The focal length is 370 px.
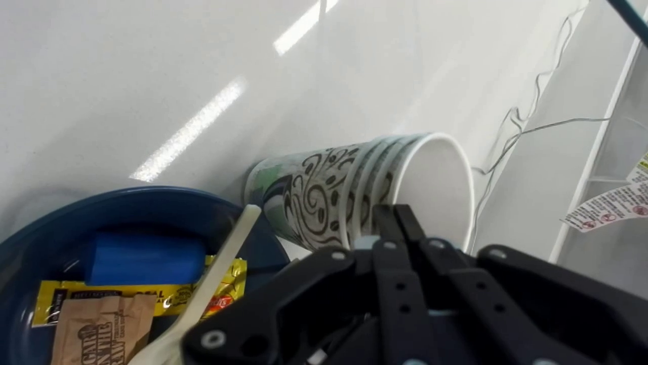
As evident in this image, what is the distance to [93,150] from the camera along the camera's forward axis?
0.719ft

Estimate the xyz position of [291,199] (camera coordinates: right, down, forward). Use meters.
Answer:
(-0.022, 0.009, 0.234)

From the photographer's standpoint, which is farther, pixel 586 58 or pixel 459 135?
pixel 586 58

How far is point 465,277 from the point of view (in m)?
0.103

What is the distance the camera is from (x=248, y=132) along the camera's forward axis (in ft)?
0.922

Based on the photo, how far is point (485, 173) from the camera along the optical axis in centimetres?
50.1

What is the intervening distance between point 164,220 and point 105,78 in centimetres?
9.1

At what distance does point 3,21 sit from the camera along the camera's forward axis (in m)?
0.192

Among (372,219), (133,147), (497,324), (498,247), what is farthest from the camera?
(133,147)

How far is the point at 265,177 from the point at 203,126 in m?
0.055

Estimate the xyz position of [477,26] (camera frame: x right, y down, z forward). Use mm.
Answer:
(190, -200, 468)

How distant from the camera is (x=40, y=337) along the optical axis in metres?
0.205

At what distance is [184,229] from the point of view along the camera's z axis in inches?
9.23

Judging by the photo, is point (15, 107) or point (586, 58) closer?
point (15, 107)

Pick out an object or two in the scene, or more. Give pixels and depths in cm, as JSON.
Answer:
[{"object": "top cup", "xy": [440, 182], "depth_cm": 22.5}]

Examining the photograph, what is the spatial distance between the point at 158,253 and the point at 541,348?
0.200 meters

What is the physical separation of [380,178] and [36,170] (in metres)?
0.186

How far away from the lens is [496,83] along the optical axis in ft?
1.662
